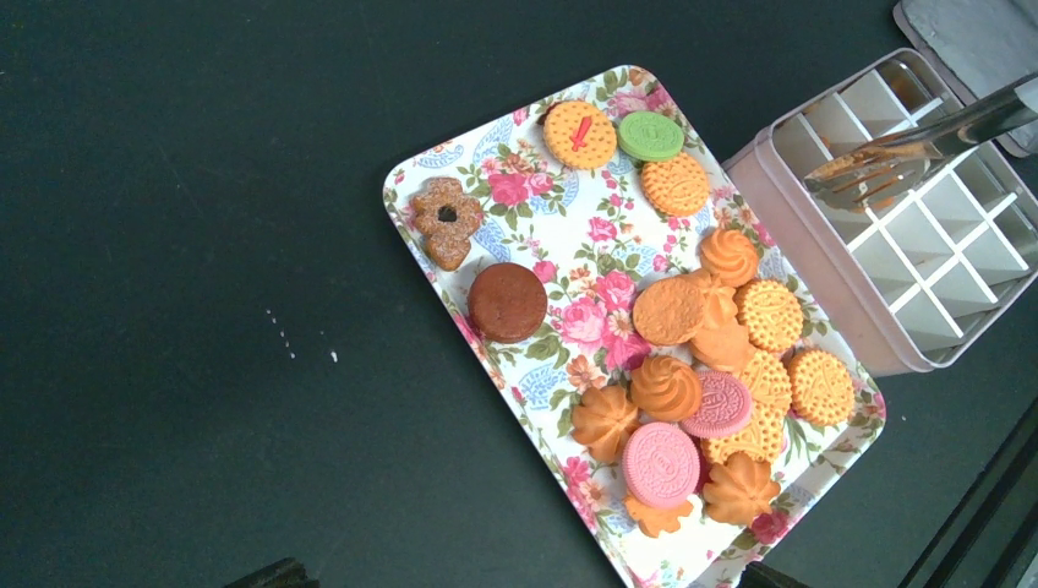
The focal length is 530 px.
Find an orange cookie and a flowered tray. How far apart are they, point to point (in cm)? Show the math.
Orange cookie: pixel (578, 128), depth: about 33.9 cm
Flowered tray: pixel (574, 226), depth: about 33.4 cm
Gap in the image plane: about 6.3 cm
Depth gap = 33.9 - 33.4 = 0.5 cm
Distance = sqrt(gap in the image plane^2 + depth gap^2) = sqrt(6.3^2 + 0.5^2) = 6.3 cm
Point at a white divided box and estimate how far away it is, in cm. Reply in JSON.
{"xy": [941, 245], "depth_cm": 35.1}
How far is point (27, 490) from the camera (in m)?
0.232
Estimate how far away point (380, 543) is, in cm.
26.1
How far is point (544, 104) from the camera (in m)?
0.340
